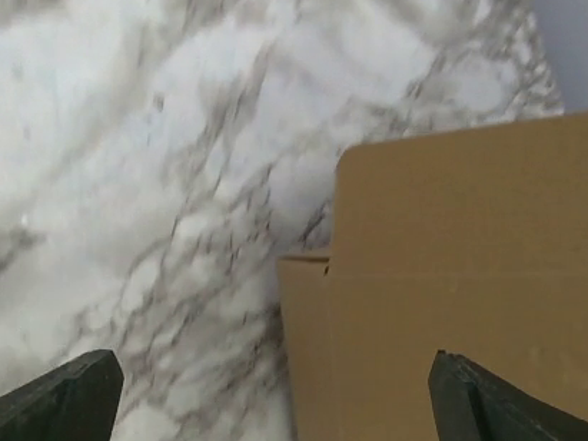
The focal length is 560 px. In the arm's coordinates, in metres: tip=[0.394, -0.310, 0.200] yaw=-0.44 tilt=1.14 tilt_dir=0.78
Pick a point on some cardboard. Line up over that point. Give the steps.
Cardboard: at (570, 252)
Where the gripper would land: (79, 372)
Offset right in the image ≈ 0.121 m
Offset up in the image ≈ 0.044 m
Image right, in the arm's axes = (cos(yaw), sin(yaw)) = (cos(-0.44), sin(-0.44)) = (0.905, -0.426)
Image up, in the arm's axes = (-sin(yaw), cos(yaw)) = (0.426, 0.905)
Move = offset right · image right + offset up · image up = 0.121 · (0.905, -0.426) + 0.044 · (0.426, 0.905) = (0.128, -0.012) m
Goal = tip + move = (0.394, -0.310) + (0.128, -0.012) = (0.522, -0.322) m
Distance to move = √(0.128² + (-0.012)²) = 0.129 m
Lined up before moving (within 0.02 m)? 0.129 ≥ 0.02, so no
